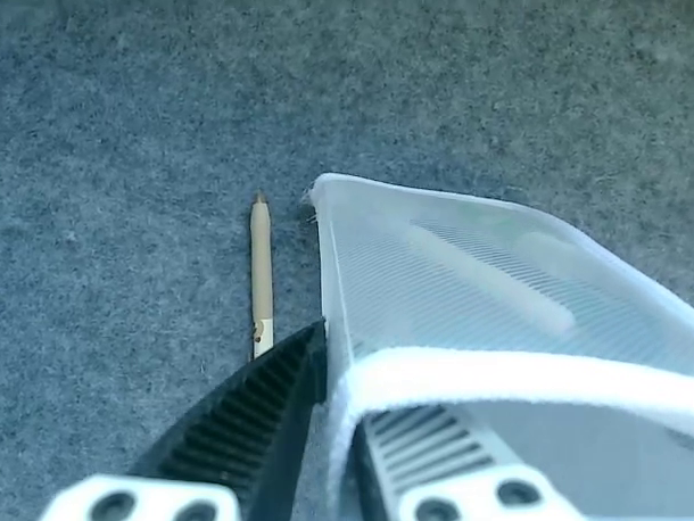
Q1. Quick one: depth of pixel x=641, y=201? Report lengths in inches. A rough figure will do.
A1. 12

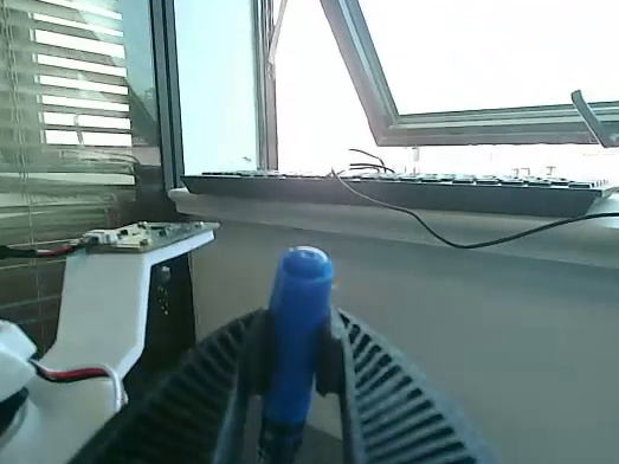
Q2. Quick one: depth of pixel x=188, y=330? Report lengths in inches. A rough figure will do.
A2. 26

